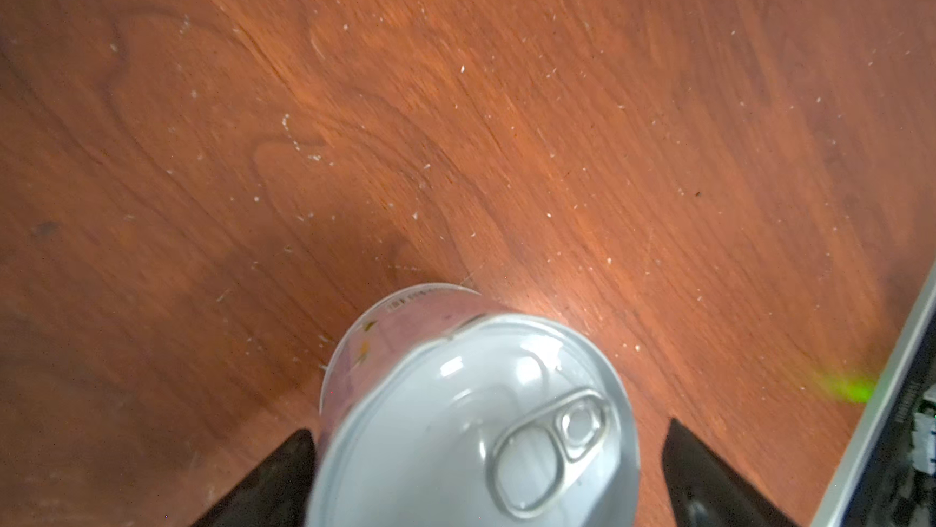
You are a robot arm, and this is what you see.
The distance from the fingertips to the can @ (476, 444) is 20 millimeters.
